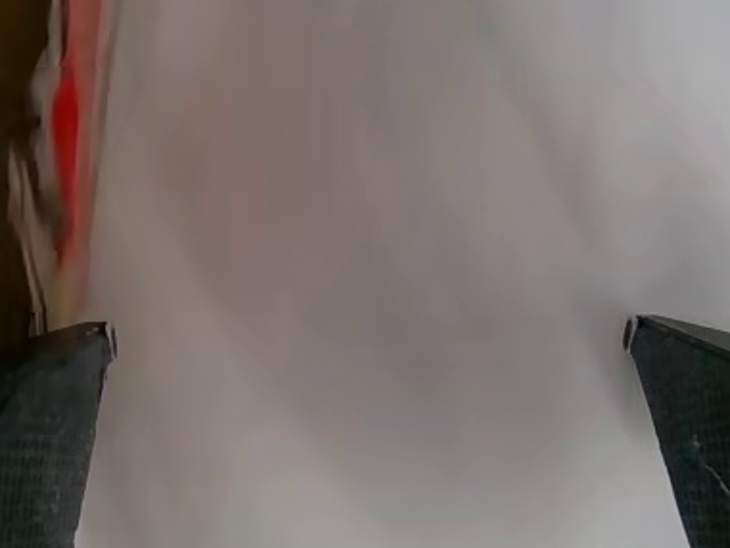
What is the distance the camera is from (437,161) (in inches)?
4.69

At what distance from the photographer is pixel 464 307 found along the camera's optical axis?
0.391 ft

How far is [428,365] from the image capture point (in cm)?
12.2

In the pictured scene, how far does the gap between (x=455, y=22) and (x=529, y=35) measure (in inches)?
0.45

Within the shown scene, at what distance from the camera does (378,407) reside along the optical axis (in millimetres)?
125

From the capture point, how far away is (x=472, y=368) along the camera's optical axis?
11.9cm

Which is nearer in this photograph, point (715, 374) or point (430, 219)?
point (715, 374)

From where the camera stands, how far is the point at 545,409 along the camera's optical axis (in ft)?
0.376

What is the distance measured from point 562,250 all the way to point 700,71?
0.101ft

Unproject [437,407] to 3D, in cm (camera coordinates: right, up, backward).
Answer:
(1.2, -2.1, -12.1)

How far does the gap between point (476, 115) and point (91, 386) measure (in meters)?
0.068

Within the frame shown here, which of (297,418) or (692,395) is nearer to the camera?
(692,395)

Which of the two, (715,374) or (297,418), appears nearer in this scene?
(715,374)

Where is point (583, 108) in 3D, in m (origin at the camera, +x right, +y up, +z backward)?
(0.032, 0.024, -0.112)

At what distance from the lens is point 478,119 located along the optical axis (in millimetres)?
117

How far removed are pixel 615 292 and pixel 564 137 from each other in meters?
0.024

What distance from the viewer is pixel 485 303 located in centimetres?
11.8

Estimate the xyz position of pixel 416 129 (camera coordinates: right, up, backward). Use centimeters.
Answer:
(0.8, 2.3, -12.0)

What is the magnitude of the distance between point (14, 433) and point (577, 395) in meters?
0.077

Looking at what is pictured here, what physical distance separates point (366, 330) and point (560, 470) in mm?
37

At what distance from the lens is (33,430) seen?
0.075 m
